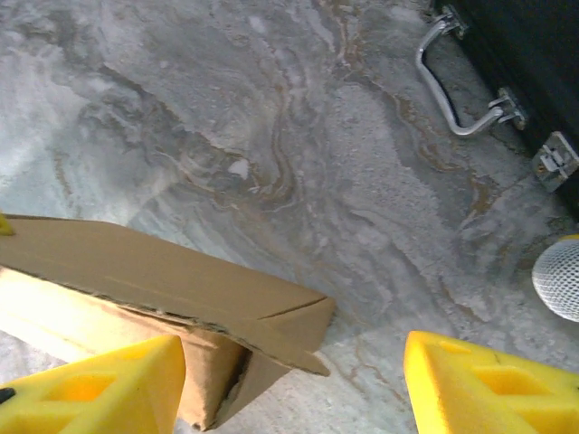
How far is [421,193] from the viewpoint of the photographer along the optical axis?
27.2cm

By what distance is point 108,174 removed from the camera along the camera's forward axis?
357 mm

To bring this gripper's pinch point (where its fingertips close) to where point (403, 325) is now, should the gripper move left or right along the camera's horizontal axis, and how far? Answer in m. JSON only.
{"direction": "right", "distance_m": 0.076}

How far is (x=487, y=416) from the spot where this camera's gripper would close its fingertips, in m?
0.048

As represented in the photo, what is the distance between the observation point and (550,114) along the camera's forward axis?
0.706ft

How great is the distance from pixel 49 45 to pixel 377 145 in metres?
0.460

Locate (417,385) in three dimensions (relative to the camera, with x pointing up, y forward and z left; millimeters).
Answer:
(-41, 86, -31)

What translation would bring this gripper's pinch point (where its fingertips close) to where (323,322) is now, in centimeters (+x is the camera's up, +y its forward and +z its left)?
(-3.4, 14.1, -2.1)

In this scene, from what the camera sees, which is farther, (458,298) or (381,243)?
(381,243)

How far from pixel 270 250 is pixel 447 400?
220mm

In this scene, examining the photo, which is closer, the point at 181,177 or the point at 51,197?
the point at 181,177

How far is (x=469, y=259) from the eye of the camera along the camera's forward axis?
9.71 inches

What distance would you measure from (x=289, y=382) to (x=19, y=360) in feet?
0.789

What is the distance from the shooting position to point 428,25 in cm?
32.8

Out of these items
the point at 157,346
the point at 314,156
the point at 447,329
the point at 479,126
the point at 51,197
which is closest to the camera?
the point at 157,346

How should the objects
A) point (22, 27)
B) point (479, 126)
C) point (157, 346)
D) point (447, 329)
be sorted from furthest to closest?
point (22, 27) > point (479, 126) > point (447, 329) > point (157, 346)

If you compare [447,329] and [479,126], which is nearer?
[447,329]

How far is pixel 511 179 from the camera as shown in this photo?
0.850ft

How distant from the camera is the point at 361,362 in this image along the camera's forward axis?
0.785 feet

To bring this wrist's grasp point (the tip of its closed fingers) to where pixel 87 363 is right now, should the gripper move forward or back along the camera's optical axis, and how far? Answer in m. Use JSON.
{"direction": "back", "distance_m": 0.018}

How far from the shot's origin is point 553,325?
0.220 metres

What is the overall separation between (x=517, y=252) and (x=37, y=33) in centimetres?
62.4

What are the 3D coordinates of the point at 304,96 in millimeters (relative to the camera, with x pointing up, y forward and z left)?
(114, 333, -13)

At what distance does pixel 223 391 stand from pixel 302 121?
9.93 inches

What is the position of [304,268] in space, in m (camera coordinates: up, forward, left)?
(-0.040, 0.272, -0.010)

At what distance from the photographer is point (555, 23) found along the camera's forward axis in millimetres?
222

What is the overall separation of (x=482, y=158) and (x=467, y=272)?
0.091 m
